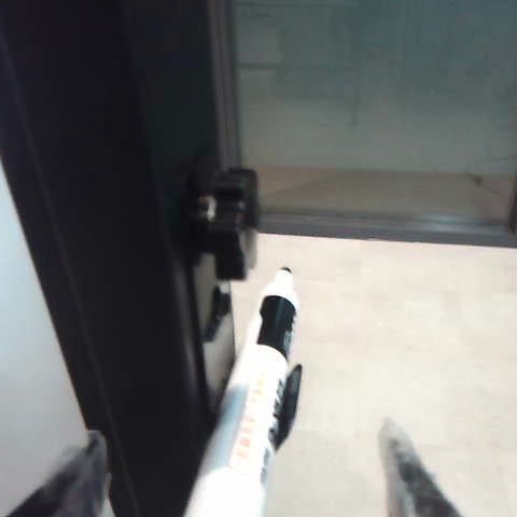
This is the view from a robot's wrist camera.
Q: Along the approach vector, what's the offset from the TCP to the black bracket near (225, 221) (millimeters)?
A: 18 mm
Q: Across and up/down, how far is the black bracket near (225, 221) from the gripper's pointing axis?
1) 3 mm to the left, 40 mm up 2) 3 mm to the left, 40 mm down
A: 1)
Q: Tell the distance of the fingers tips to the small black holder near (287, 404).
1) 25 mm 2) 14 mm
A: 1)
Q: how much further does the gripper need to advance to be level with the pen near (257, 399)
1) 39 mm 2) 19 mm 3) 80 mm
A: 2)
